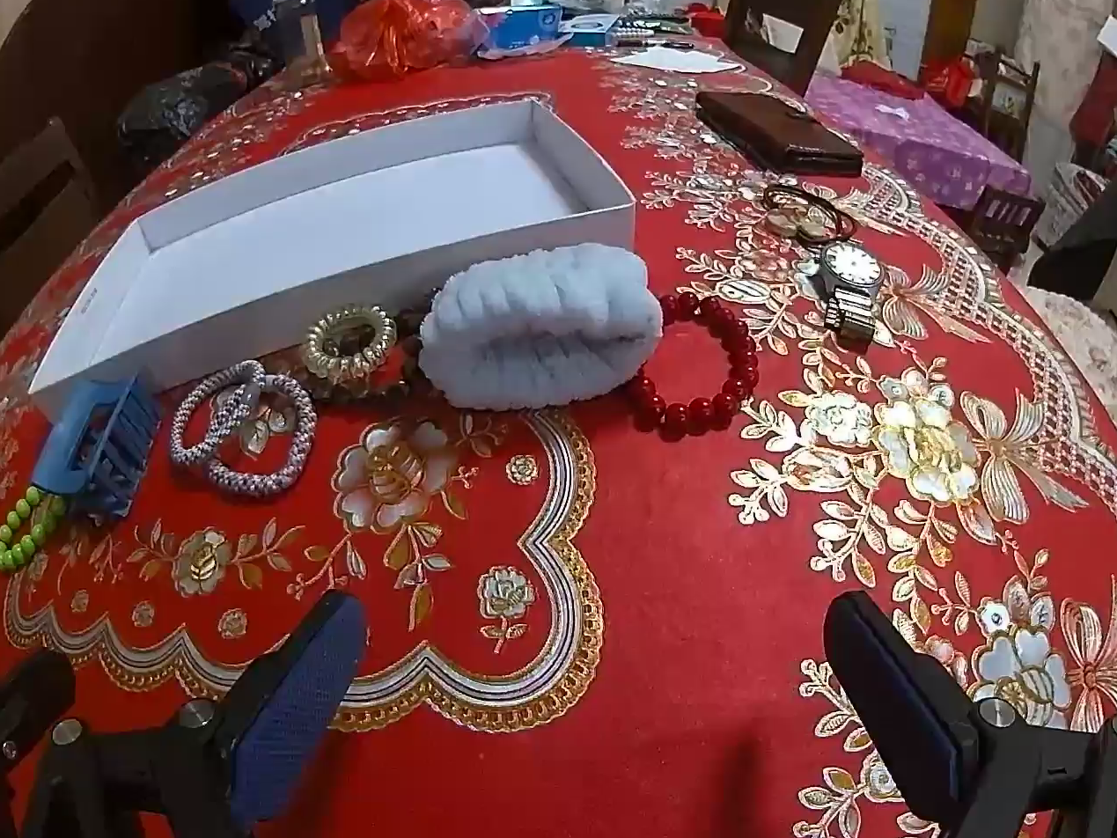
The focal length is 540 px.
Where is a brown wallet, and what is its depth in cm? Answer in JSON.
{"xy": [775, 135], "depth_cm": 34.3}
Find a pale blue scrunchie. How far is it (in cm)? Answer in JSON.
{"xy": [546, 327], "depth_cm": 16.7}
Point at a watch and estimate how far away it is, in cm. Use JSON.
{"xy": [848, 275], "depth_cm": 23.4}
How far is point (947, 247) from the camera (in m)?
0.28
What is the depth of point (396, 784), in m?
0.12
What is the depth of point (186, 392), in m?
0.21
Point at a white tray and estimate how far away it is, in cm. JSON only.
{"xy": [223, 275], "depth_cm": 27.0}
